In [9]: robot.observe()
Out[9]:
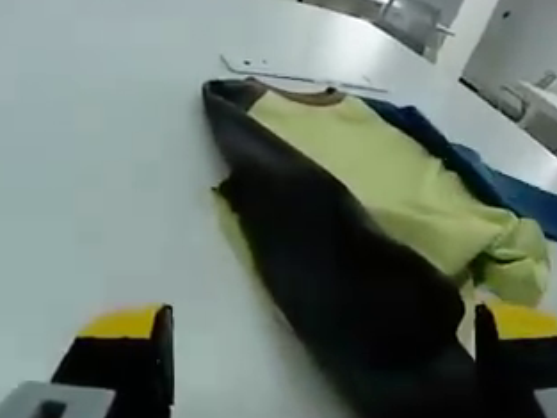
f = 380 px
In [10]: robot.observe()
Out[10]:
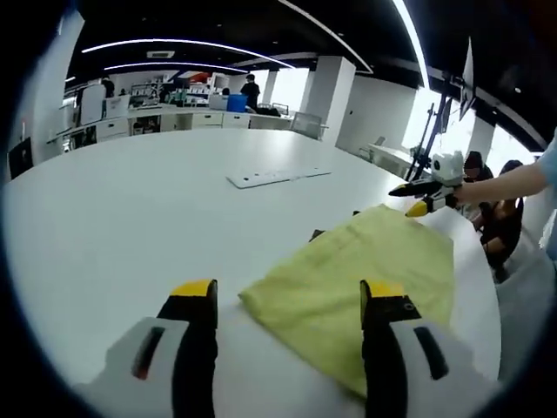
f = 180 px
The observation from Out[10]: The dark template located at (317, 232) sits 24.0 cm from the camera.
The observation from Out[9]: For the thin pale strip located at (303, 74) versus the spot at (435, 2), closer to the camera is the thin pale strip located at (303, 74).
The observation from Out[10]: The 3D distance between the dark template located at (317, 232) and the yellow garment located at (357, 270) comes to 7.5 cm.
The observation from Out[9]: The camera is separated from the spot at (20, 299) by 15.5 cm.
